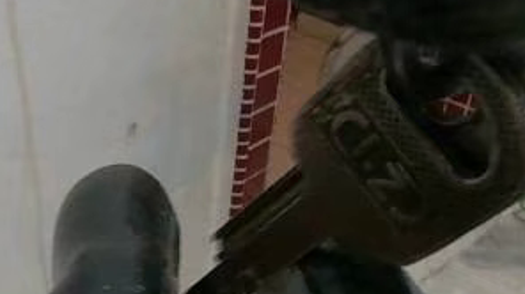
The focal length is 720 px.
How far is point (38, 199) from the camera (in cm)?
73.9
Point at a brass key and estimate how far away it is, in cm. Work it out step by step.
Pixel: (391, 183)
Edge pixels: (307, 102), (404, 265)
Size in pixels = √((404 - 307)² + (265 - 102)²) = 190 px
Physical size ≈ 2.0 cm
Depth = focal length · physical size / size in pixels = 720 · 2.0 / 190 = 7.6 cm
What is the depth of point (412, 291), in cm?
7.5
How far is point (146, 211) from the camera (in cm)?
8.7
